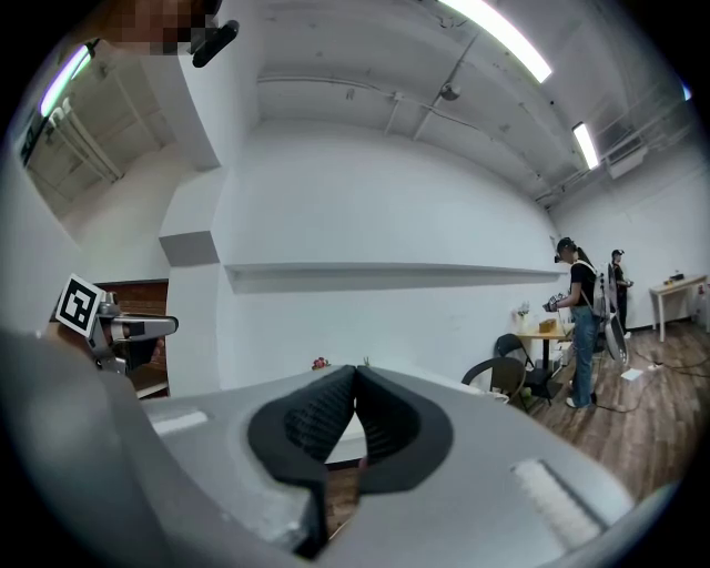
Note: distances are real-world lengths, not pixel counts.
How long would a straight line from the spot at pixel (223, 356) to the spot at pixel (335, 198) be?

Measured point to point, the spot at pixel (223, 356) and the spot at pixel (335, 198) are 128.2cm apart.

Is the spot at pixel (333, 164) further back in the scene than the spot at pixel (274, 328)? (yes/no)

Yes.

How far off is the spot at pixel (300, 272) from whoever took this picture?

The spot at pixel (300, 272) appears at a camera distance of 112.9cm.

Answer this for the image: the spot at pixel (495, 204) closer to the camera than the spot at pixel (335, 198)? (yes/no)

No.

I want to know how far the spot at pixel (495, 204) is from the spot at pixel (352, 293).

A string stretched from the spot at pixel (495, 204) to the spot at pixel (352, 293) would measure 217.2cm.

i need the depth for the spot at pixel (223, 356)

Relative to the camera, the spot at pixel (223, 356) sits at a depth of 79.0cm.

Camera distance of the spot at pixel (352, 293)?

The depth of the spot at pixel (352, 293) is 117.6cm.

